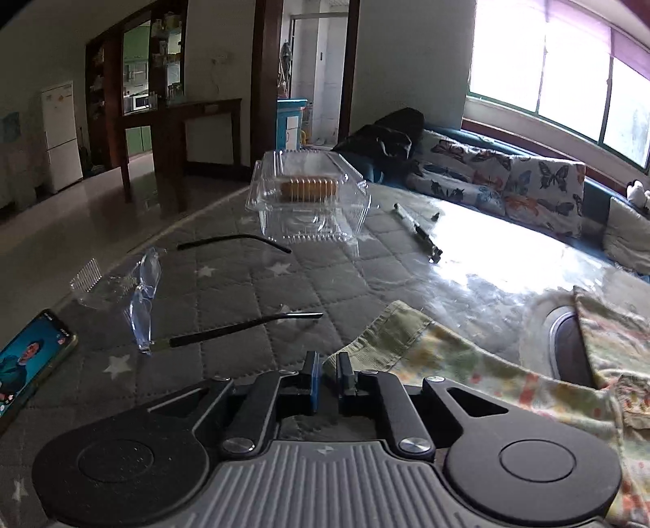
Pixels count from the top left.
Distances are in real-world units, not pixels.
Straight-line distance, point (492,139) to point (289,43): 3.12 m.
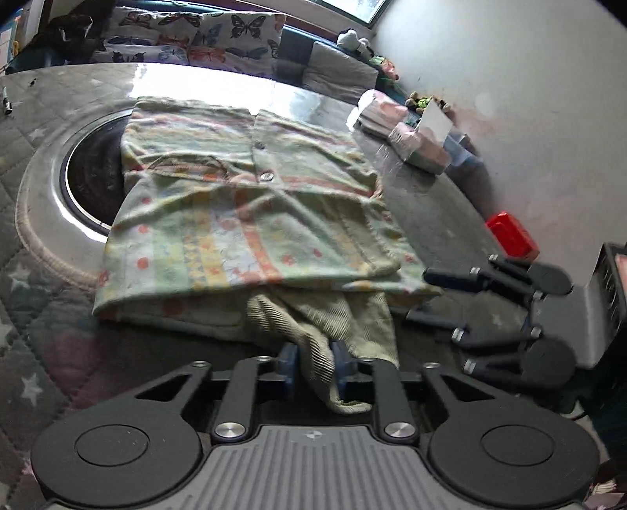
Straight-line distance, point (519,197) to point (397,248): 1.71 m.
